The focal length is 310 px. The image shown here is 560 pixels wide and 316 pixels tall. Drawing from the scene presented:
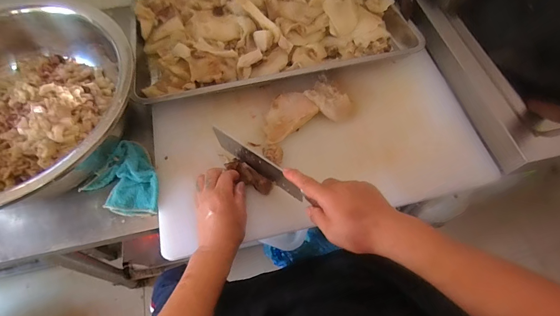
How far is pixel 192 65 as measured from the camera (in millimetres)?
599

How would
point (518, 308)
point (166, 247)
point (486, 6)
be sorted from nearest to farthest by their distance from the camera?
1. point (518, 308)
2. point (166, 247)
3. point (486, 6)

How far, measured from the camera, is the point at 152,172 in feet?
1.763

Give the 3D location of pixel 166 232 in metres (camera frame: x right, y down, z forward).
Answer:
(-0.188, 0.123, 0.514)

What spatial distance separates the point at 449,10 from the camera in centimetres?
67.6

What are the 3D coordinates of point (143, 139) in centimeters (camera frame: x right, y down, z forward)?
(-28.8, -3.9, 65.0)

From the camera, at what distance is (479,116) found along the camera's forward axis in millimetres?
582

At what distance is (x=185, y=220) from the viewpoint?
53.3 centimetres

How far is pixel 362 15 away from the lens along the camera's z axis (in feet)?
2.234

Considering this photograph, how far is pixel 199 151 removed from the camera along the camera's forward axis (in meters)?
0.578

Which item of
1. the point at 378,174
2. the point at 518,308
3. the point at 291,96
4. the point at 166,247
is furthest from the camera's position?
the point at 291,96

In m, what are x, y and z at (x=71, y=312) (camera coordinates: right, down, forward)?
(-0.797, 0.591, 1.183)

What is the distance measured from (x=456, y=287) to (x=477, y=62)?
47.9 centimetres

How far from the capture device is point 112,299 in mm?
1159

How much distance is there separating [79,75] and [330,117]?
52.0cm

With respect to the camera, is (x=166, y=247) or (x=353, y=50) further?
(x=353, y=50)

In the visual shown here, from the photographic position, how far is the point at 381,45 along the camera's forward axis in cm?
67.5

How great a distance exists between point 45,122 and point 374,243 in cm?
56.2

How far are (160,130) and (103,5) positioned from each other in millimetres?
446

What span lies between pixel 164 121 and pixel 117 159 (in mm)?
110

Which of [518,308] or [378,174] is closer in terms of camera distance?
[518,308]

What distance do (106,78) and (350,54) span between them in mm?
522

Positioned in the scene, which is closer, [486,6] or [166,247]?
[166,247]
